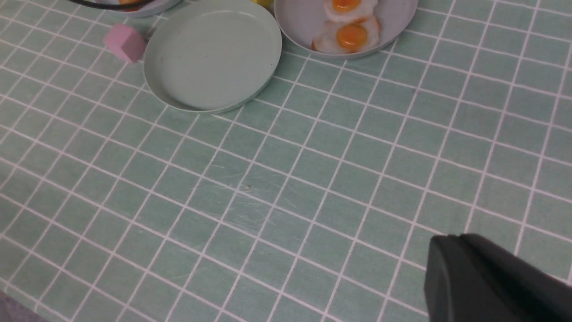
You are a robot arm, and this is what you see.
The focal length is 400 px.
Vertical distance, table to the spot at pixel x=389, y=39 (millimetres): 18
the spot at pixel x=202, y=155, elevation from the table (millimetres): 0
